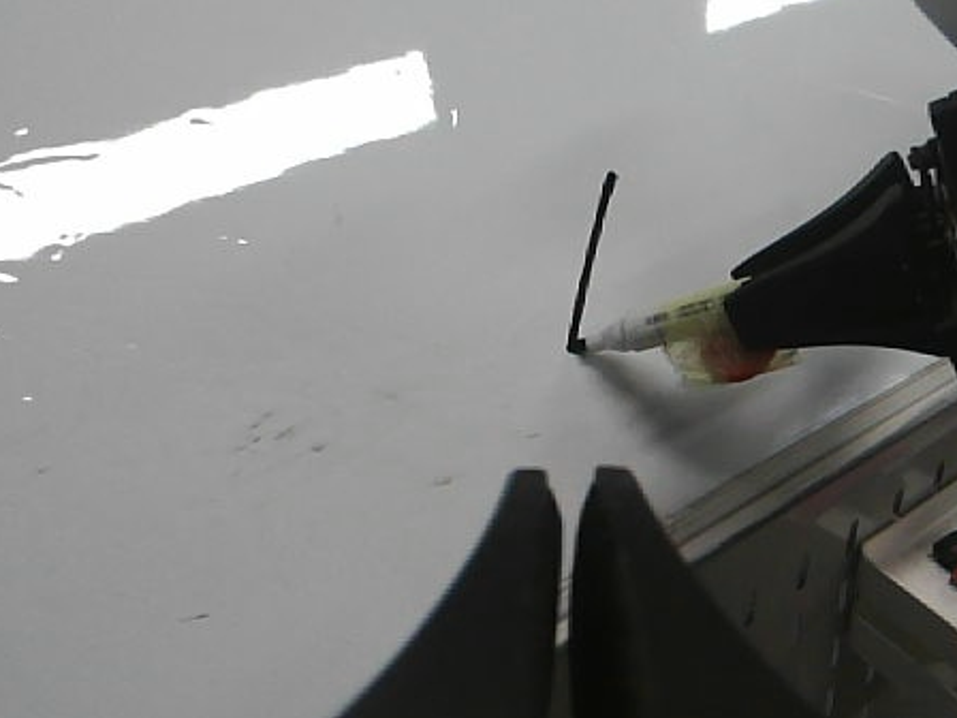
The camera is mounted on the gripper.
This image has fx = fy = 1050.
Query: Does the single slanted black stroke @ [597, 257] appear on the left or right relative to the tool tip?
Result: Right.
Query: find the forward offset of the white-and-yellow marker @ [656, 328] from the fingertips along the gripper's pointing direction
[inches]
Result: 9.7 in.
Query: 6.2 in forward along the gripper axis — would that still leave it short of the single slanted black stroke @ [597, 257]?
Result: Yes.
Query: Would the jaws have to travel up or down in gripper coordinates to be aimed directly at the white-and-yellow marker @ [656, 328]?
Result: Down.
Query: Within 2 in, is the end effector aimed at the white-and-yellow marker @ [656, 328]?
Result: No.
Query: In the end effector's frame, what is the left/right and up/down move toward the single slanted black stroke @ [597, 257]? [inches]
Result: Right 0.6 in, down 3.1 in.
